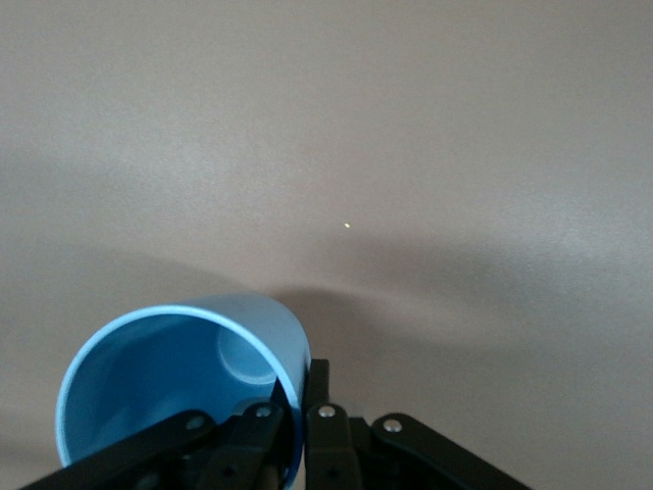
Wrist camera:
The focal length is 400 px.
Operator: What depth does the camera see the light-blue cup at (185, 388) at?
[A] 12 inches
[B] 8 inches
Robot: B
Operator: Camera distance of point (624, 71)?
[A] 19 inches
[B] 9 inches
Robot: B
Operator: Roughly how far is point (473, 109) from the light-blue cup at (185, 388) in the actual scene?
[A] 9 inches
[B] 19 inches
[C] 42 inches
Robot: A
